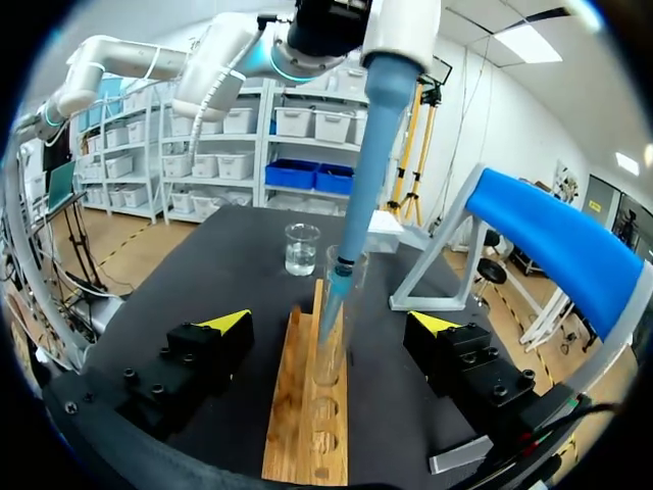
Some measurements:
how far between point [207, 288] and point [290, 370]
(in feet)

Best guess: 0.7 feet.

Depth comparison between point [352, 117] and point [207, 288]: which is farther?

That's point [352, 117].

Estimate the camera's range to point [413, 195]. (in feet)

Roughly 6.2 feet.

